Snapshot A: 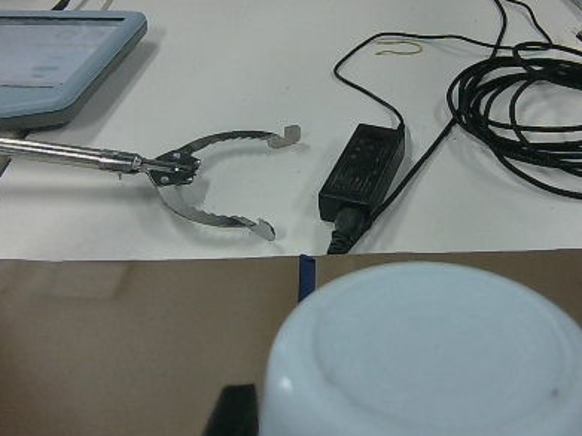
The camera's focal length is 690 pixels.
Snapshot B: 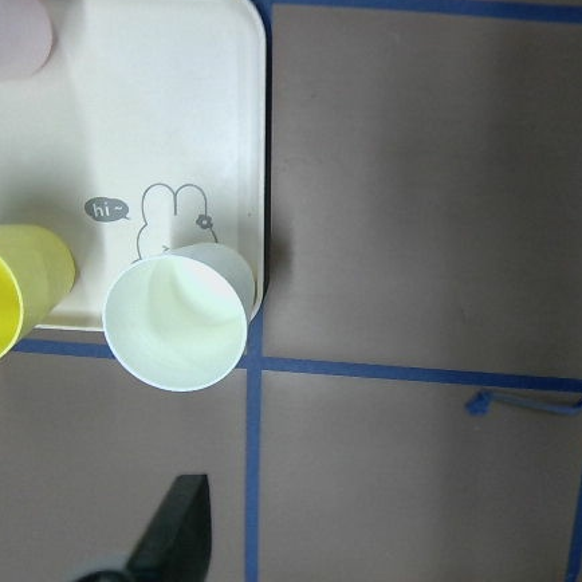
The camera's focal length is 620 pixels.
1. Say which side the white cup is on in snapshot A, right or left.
right
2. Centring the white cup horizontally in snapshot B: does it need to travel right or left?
right
